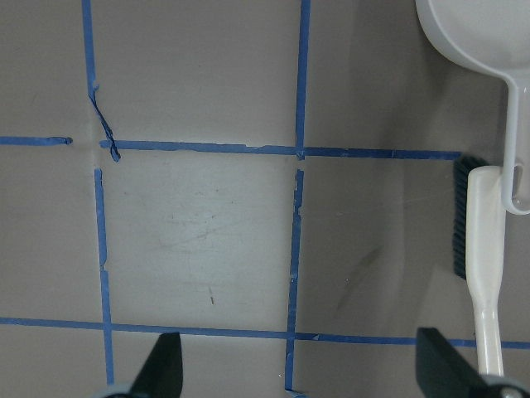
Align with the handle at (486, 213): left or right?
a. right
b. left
a. right
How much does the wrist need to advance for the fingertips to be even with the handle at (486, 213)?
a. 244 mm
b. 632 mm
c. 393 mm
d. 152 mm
a. 244 mm
